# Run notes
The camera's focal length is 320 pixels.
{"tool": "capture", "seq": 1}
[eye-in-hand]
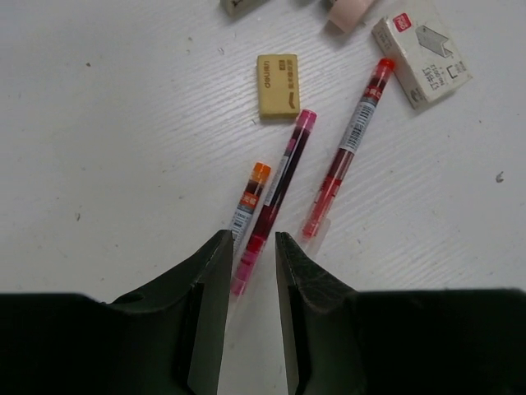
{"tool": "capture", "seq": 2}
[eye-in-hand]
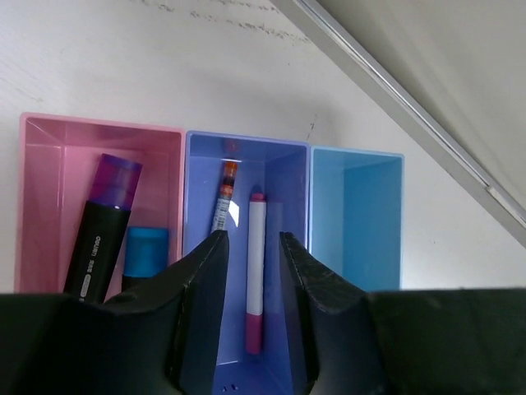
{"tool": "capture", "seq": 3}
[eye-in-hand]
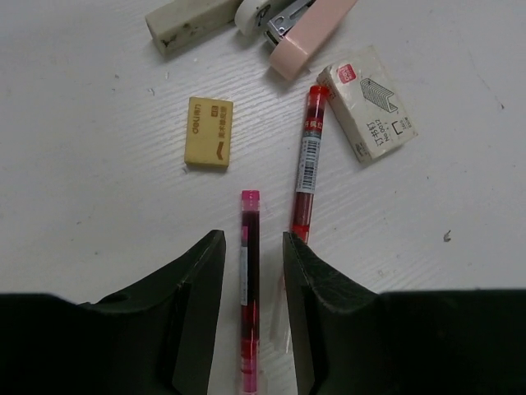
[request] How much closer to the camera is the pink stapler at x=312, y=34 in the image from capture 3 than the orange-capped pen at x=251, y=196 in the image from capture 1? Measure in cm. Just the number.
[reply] 2.5
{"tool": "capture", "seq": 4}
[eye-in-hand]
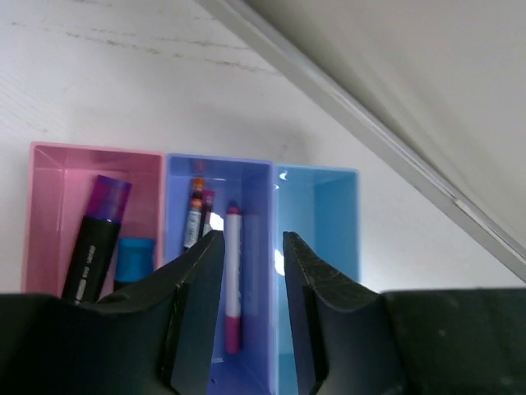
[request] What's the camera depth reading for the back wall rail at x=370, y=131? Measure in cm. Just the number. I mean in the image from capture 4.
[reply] 37.1
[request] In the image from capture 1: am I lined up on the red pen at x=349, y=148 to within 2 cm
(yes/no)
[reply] No.
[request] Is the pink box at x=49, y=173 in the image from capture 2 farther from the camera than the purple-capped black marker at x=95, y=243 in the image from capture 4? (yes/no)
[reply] No.
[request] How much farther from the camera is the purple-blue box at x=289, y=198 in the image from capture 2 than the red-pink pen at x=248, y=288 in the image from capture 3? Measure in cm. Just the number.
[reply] 5.2
